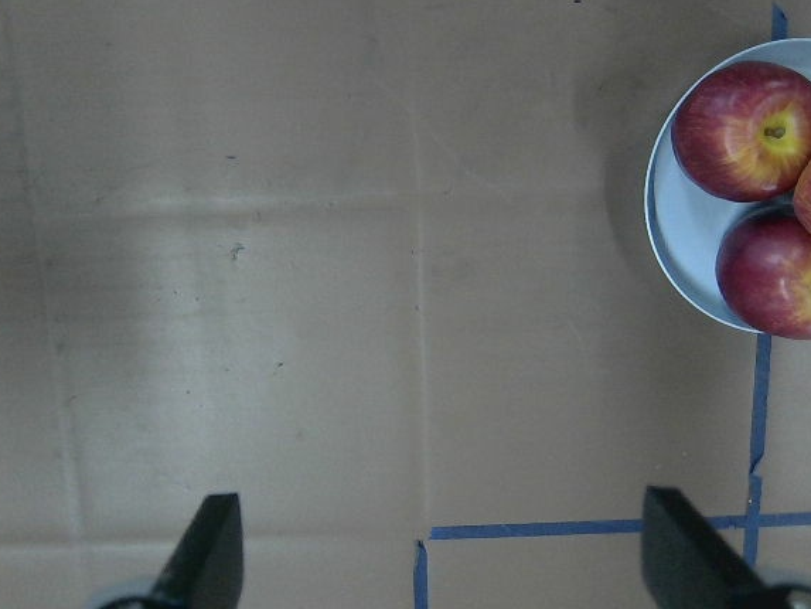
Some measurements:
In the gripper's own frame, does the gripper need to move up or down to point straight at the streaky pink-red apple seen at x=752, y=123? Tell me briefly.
It's up in the gripper's frame.

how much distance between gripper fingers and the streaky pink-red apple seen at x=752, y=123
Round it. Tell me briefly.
roughly 29 cm

